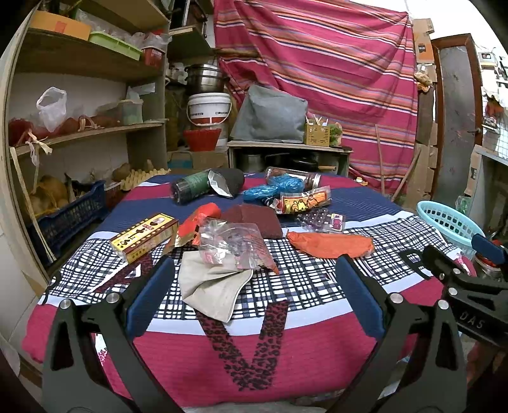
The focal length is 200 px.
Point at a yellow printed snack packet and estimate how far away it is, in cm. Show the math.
Pixel: (302, 200)
Endpoints: (271, 207), (330, 196)
Apparent span = sqrt((330 - 271)**2 + (207 - 196)**2) = 60 px
Real span ~ 11.7 cm
Distance = focal length * real span / apparent span = 200 * 11.7 / 60 = 39.0 cm
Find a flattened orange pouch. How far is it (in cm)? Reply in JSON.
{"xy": [330, 245], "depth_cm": 28.1}
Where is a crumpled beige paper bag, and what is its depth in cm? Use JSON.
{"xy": [210, 289], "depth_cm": 19.6}
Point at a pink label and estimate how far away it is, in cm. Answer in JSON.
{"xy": [336, 222], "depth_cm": 34.4}
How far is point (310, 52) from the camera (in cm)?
113.7
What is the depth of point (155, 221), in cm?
31.5
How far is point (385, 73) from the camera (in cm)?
117.4
